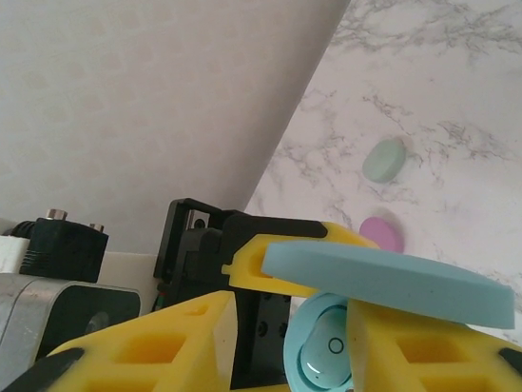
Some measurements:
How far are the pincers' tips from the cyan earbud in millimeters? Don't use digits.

Twenty-six millimetres.

